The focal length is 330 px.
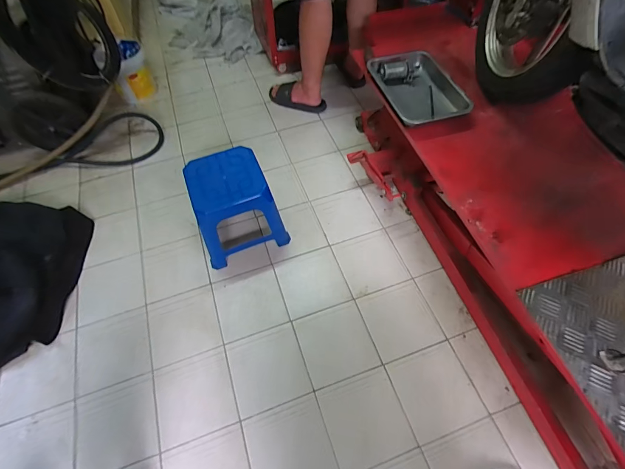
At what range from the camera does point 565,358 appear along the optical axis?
22.93 inches

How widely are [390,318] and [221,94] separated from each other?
4.214 ft

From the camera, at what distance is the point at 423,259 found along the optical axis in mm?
1062

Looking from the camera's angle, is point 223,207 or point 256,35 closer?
point 223,207

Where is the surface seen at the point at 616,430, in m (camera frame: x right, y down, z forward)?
(0.490, 0.315, 0.528)

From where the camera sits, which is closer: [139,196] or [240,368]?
[240,368]

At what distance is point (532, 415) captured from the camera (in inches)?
31.34

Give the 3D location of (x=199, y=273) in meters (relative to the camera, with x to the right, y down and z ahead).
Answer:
(-0.389, 0.135, 1.127)

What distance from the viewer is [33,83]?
112.6 centimetres

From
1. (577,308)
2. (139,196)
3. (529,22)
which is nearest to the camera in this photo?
(577,308)

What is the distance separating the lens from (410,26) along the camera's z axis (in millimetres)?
1214

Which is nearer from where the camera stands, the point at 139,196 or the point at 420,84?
the point at 420,84

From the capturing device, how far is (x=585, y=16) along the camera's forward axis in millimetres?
526

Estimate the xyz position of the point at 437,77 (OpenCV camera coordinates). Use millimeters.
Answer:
(381, -479, 998)

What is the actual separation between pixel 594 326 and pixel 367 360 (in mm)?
506

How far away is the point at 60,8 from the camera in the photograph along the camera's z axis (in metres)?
1.189

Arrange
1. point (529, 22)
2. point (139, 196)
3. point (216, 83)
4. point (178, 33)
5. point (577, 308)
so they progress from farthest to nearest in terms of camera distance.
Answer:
1. point (178, 33)
2. point (216, 83)
3. point (139, 196)
4. point (529, 22)
5. point (577, 308)

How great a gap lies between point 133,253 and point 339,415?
0.838 m

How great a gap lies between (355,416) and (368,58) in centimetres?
105.7

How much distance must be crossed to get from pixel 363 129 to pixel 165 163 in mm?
813

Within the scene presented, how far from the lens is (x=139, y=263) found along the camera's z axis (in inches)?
44.15

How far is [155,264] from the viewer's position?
1.134m

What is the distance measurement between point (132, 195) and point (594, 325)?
4.662 ft
